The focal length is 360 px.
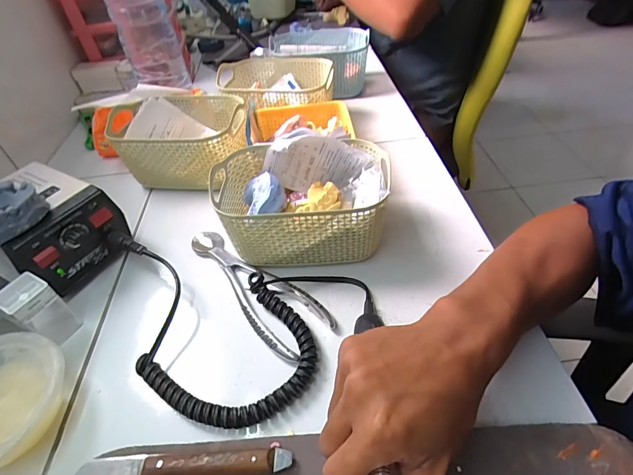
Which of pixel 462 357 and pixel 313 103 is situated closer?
pixel 462 357

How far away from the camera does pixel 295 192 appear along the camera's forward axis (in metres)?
0.423

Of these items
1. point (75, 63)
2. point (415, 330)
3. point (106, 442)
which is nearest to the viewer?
point (415, 330)

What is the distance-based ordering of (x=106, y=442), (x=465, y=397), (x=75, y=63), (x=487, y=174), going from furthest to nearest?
(x=487, y=174)
(x=75, y=63)
(x=106, y=442)
(x=465, y=397)

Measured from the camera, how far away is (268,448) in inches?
10.02

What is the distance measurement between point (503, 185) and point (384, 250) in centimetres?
142.5

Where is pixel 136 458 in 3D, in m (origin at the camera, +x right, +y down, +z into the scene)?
(-0.128, 0.157, 0.255)

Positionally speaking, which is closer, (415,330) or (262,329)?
(415,330)

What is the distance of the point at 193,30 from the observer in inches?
38.75

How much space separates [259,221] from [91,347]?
0.199m

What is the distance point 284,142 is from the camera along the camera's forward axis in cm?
36.6

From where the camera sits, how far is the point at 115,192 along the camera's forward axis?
50.4 centimetres

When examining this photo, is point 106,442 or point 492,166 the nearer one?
point 106,442

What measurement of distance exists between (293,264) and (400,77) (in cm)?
84.1

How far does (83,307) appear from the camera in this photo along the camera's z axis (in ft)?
1.181

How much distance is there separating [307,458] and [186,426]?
0.097m

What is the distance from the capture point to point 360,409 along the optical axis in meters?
0.193

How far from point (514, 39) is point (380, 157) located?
0.718 m

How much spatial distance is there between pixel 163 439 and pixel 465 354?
22.6 cm

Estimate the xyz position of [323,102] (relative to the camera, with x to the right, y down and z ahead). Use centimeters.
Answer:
(0.9, -19.0, 50.6)

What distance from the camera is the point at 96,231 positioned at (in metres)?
0.372

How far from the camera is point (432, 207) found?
16.49 inches

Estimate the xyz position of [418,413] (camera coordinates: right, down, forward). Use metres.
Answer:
(0.054, 0.093, 0.190)
